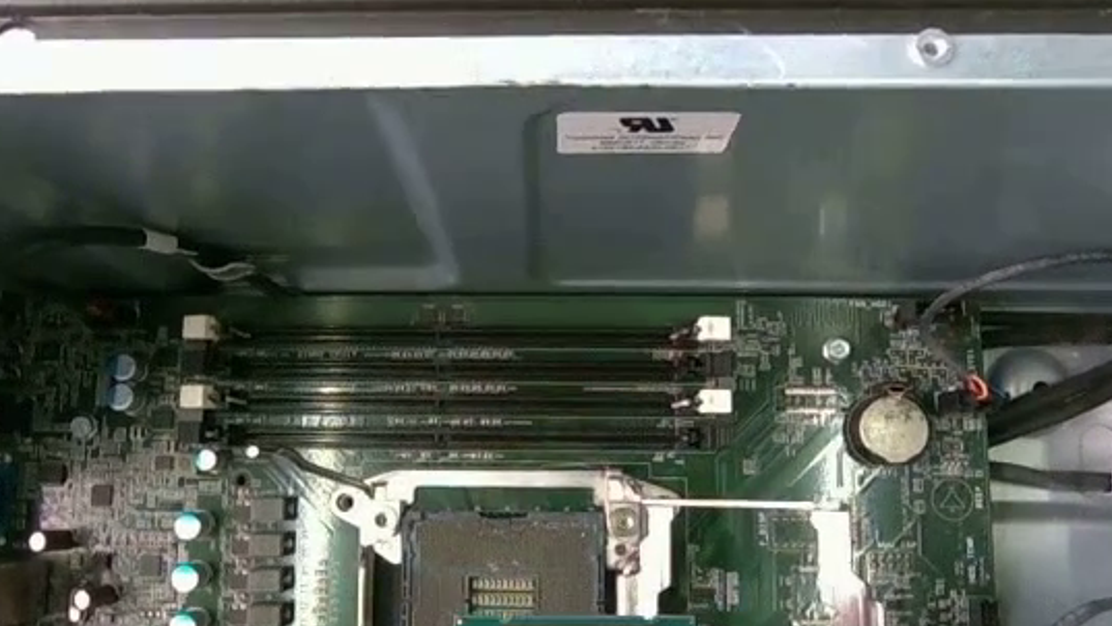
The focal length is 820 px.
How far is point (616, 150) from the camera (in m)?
0.148
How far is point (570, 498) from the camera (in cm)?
24.1
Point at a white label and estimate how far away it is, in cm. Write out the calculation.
Position in the image: (642, 131)
Edges: (558, 132), (734, 132)
Apparent size = 734 − 558 = 176 px
True size ≈ 3.0 cm
Depth = focal length × true size / apparent size = 820 × 3.0 / 176 = 14.0 cm
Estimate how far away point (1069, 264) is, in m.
0.214
